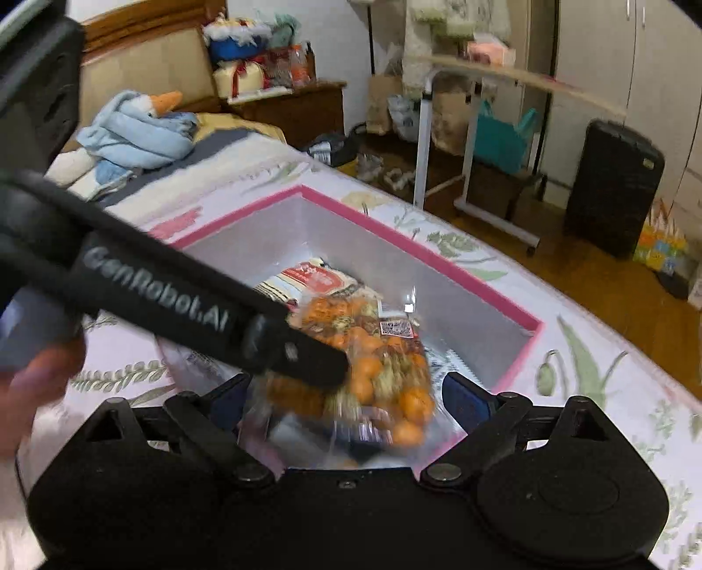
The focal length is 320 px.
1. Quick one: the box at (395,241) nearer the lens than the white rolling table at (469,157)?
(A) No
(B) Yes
(B)
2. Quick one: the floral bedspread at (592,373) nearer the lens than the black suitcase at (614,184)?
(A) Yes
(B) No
(A)
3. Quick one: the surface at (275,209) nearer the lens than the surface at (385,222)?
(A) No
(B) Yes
(B)
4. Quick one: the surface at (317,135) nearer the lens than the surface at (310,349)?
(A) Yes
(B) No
(B)
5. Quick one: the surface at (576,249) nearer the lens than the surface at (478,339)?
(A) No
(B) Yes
(A)
